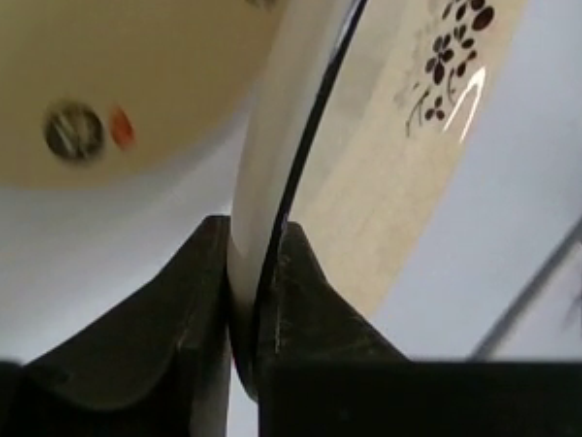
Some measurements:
(1) Looking at this photo, what's the depth of the point at (x=208, y=4) in millimeters? Return JSON.
Solution: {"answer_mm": 231}
(2) What depth would a depth sensor at the camera report for the cream plate at (x=451, y=28) in millimeters? Return JSON.
Solution: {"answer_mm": 198}
(3) What is the depth value of the point at (x=90, y=381) in millimeters? Return JSON.
Solution: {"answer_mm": 73}
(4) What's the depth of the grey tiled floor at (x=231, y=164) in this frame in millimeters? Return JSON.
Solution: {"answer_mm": null}
